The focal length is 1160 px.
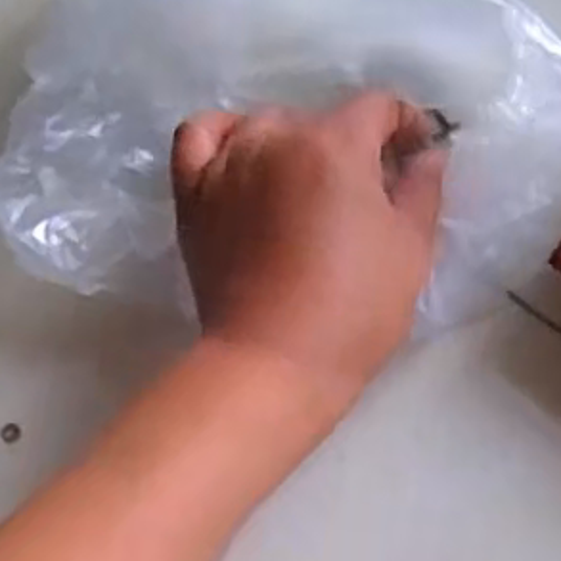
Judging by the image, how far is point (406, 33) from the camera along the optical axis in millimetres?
434

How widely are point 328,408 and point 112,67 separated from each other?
6.21 inches

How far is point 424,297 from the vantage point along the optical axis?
405 millimetres

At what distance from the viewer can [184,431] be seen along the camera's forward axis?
1.065 feet

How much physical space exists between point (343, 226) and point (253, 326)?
4.3cm

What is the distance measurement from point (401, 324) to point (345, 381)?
1.23 inches

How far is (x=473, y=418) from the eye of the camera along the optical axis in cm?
43.2

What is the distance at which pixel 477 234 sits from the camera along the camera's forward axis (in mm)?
421

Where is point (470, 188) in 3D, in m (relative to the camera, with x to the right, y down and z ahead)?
(0.069, -0.033, 0.417)

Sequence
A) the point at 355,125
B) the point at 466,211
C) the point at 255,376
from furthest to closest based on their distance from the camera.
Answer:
the point at 466,211, the point at 355,125, the point at 255,376

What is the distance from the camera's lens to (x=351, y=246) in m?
0.36

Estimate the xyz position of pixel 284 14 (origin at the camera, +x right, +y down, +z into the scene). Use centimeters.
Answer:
(0.1, -10.0, 43.2)

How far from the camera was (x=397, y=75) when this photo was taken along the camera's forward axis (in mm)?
438

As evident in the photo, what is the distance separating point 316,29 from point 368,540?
193mm

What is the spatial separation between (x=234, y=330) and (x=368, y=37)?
0.14 metres

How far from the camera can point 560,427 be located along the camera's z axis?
430 millimetres

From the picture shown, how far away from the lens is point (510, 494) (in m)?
0.43

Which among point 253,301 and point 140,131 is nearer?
point 253,301

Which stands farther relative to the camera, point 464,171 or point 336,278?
point 464,171

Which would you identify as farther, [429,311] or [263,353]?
[429,311]

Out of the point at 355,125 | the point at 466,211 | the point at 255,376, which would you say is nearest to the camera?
the point at 255,376

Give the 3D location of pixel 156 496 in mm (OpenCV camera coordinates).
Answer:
(-33, 57, 312)

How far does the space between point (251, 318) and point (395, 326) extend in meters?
0.05
